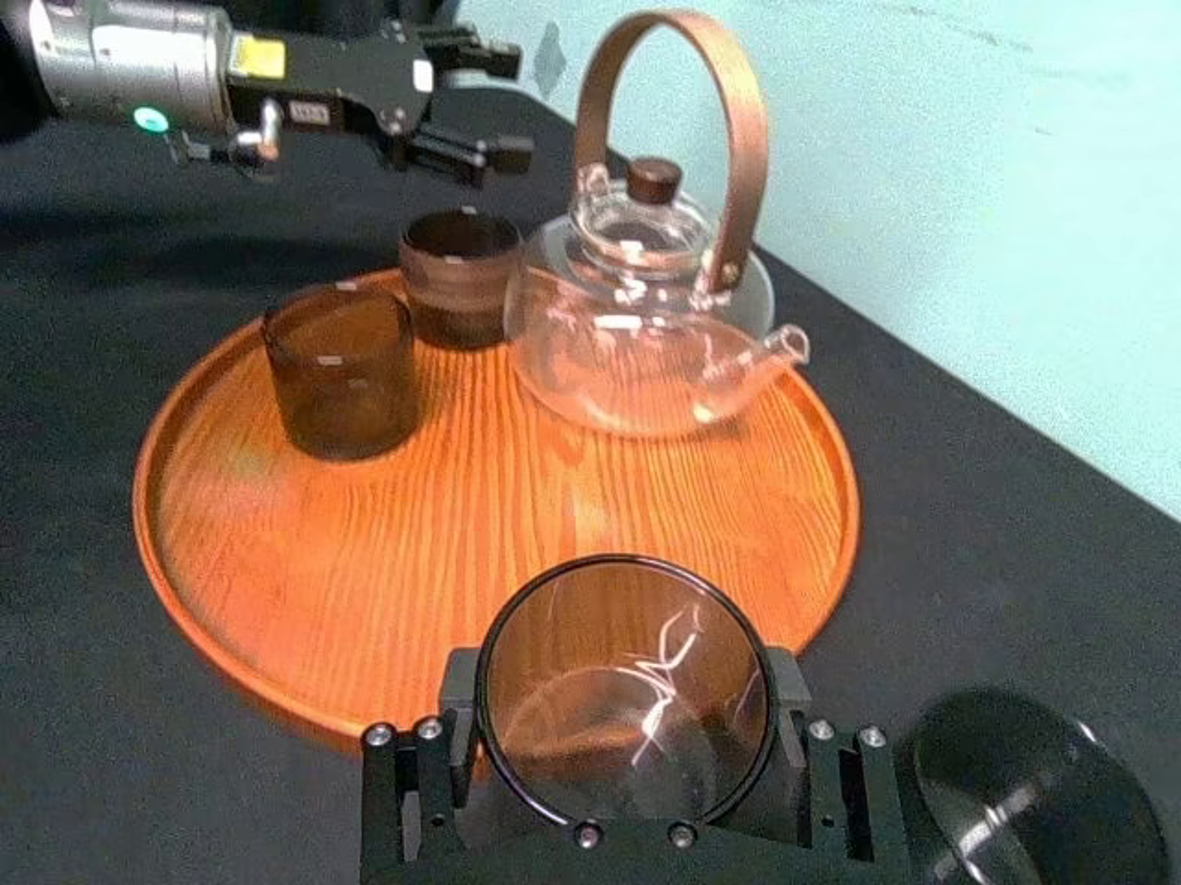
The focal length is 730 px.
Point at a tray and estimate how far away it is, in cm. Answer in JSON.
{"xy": [464, 555], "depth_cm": 30.6}
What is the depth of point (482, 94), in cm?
83.2
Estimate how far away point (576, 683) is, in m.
0.199
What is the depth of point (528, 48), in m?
0.845
